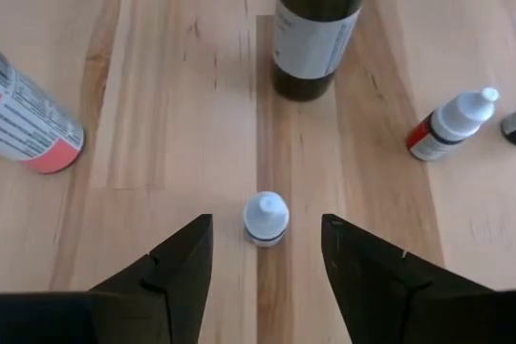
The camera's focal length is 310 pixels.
### In a left-right flipped copy of this picture, which side would the tiny white-topped bottle at x=453, y=122 be on relative to the dark bottle at x=313, y=22, left or right?
(A) left
(B) right
(A)

### The arm nudges the dark bottle at x=313, y=22 directly toward the tiny white-topped bottle at x=453, y=122. In which image direction does the dark bottle at x=313, y=22 move, right or left?
(A) right
(B) left
(A)

